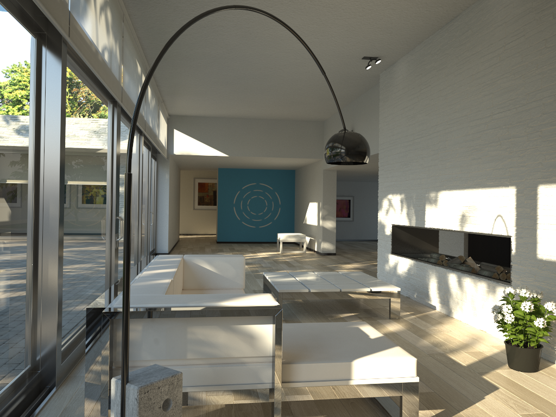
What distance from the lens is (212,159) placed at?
11.4 m

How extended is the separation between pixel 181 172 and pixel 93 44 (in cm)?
1428

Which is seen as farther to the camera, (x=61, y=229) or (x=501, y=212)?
(x=501, y=212)

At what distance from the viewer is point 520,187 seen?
12.6ft

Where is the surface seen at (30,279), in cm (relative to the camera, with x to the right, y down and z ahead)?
(-143, 44, 277)

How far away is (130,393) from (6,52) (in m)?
1.80

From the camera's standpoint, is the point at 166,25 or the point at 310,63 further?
the point at 310,63

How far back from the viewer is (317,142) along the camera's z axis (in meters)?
11.0

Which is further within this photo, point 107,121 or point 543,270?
point 107,121

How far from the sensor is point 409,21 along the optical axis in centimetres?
504

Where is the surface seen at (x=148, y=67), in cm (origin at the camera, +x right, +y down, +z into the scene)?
(-180, -187, 669)

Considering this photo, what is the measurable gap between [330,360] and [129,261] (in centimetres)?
112

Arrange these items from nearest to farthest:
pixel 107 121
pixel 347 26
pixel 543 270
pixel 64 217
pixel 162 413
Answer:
pixel 162 413 < pixel 64 217 < pixel 543 270 < pixel 107 121 < pixel 347 26

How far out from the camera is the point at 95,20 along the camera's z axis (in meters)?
3.59

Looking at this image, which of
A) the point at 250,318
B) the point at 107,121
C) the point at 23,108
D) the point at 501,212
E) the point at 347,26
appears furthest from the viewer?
the point at 347,26

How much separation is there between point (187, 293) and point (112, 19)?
2.49 meters

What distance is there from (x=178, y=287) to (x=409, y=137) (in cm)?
372

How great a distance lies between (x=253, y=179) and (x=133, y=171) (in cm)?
815

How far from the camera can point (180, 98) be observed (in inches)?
347

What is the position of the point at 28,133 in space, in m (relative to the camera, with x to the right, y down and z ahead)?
(-1.40, -0.39, 2.71)

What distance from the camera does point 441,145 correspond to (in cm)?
515

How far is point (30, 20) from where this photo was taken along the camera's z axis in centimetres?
267

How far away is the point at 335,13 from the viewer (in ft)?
15.9
